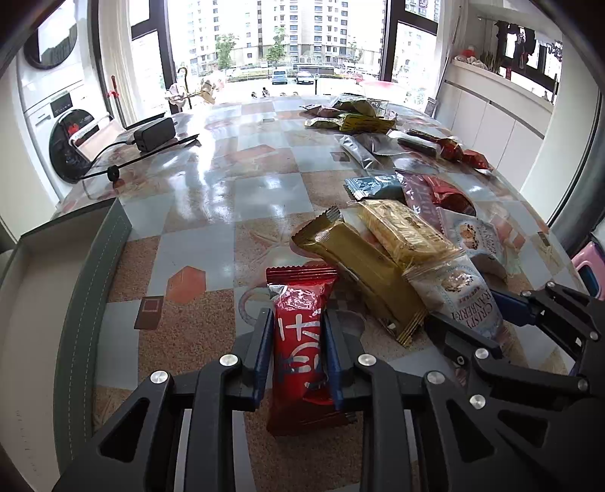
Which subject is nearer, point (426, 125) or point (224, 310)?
point (224, 310)

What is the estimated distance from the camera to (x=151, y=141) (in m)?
0.28

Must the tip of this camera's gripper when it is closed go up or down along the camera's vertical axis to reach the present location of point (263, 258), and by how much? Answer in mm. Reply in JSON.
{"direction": "up", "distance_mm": 35}

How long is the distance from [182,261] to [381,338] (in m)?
0.14

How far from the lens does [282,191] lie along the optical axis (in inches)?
7.66

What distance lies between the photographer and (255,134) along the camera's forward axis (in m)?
0.28

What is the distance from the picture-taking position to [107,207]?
138 millimetres

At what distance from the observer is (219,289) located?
133mm

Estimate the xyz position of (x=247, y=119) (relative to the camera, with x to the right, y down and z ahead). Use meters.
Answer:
(-0.083, -0.230, 0.330)

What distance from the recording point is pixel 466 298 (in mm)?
105

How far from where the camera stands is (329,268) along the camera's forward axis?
0.413 feet

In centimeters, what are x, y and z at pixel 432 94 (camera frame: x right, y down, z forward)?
(108.1, -131.3, 127.3)

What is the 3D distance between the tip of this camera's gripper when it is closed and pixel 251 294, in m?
0.03

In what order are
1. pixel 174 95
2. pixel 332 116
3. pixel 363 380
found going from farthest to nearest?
pixel 174 95 > pixel 332 116 > pixel 363 380

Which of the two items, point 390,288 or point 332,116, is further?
point 332,116

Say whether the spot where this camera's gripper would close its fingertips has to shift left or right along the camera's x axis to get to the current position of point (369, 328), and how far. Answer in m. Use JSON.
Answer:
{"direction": "right", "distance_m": 0.040}

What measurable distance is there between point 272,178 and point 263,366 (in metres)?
0.17

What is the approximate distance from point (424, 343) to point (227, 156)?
0.26m

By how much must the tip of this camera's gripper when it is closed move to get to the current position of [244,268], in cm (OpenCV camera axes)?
(-3.3, -2.9, 1.3)

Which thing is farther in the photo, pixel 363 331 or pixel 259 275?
pixel 259 275

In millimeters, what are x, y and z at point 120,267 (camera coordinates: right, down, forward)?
(-138, 7, 143)

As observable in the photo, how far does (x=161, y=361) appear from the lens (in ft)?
0.34

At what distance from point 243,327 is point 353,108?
399mm

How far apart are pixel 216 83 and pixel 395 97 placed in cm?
124.7

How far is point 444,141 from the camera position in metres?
0.25

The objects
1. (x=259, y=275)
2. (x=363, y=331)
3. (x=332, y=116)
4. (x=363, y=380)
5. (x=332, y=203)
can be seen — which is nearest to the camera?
(x=363, y=380)

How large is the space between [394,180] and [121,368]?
0.827 ft
